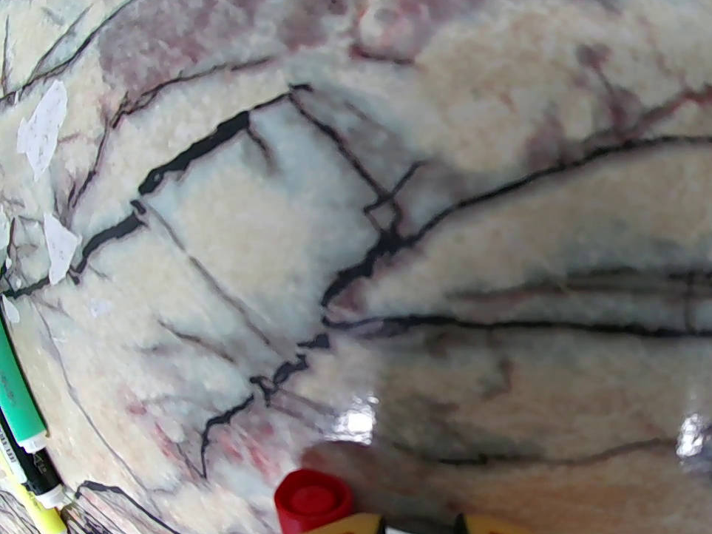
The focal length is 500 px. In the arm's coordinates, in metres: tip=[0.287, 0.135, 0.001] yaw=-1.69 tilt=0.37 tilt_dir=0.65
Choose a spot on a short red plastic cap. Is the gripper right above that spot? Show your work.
Short red plastic cap: at (313, 500)
Spot straight below the gripper: (439, 491)
Error right in the picture ≈ -0.024 m
Error up in the picture ≈ -0.002 m
Picture right, in the arm's axes = (cos(yaw), sin(yaw)) = (cos(-1.69), sin(-1.69)) = (-0.119, -0.993)
Picture up, in the arm's axes = (-sin(yaw), cos(yaw)) = (0.993, -0.119)
Move = error right · picture right + error up · picture up = -0.024 · (-0.119, -0.993) + (-0.002) · (0.993, -0.119) = (0.001, 0.024) m
Target = tip + move = (0.287, 0.135) + (0.001, 0.024) = (0.288, 0.159) m
Distance to move = √(0.001² + 0.024²) = 0.024 m
Lined up (within 0.02 m)? 0.024 ≥ 0.02, so no
